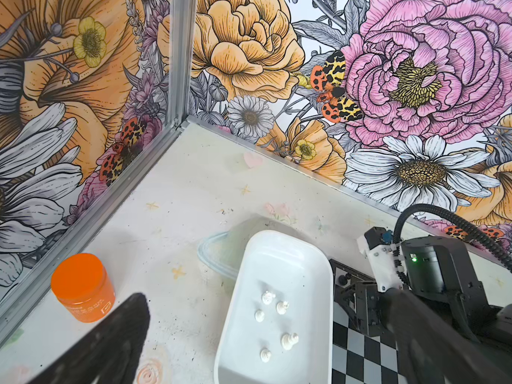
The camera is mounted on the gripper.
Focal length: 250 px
How close are the fingertips to the white tray near column 284, row 265, distance-wise (centimeters)? Digits only.
42.9
